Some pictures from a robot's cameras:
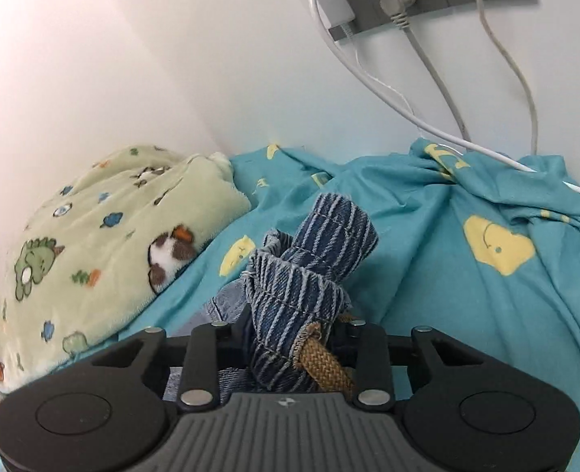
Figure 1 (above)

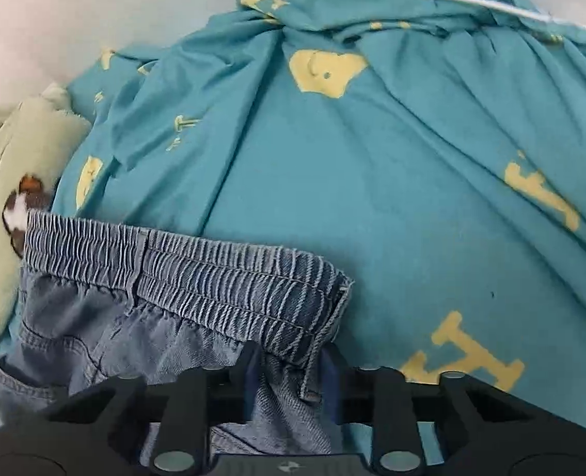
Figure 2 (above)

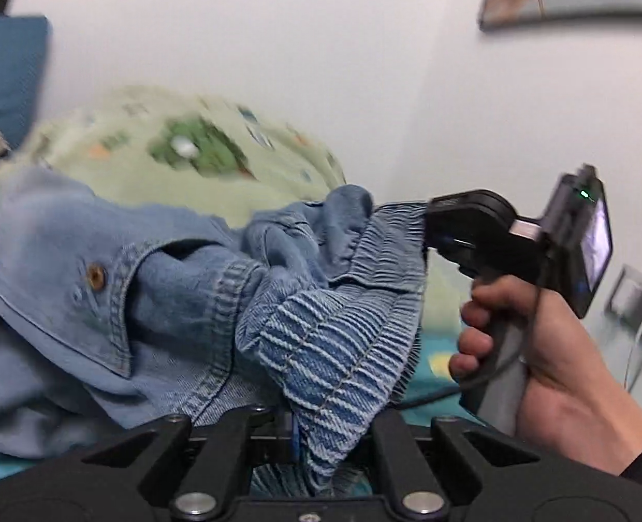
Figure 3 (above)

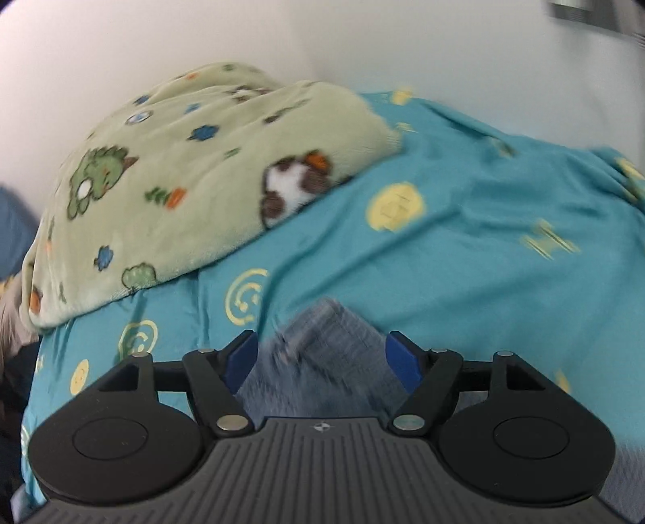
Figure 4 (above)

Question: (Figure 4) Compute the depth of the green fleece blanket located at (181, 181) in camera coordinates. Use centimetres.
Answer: 41.8cm.

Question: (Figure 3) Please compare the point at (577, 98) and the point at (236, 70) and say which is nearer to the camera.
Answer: It's the point at (577, 98).

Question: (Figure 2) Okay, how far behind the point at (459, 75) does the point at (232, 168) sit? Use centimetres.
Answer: The point at (232, 168) sits 7.1cm further back.

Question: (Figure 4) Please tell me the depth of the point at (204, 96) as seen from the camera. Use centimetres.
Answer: About 60.1cm from the camera.

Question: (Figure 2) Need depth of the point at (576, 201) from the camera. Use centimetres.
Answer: 13.6cm, roughly.

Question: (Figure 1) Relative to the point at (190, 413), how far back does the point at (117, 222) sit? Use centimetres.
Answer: Around 52.0cm, I think.

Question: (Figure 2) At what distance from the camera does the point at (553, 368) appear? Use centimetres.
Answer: 12.2cm.

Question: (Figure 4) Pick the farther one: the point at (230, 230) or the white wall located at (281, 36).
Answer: The white wall located at (281, 36) is further.

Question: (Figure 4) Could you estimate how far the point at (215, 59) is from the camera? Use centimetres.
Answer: Somewhere near 78.9cm.

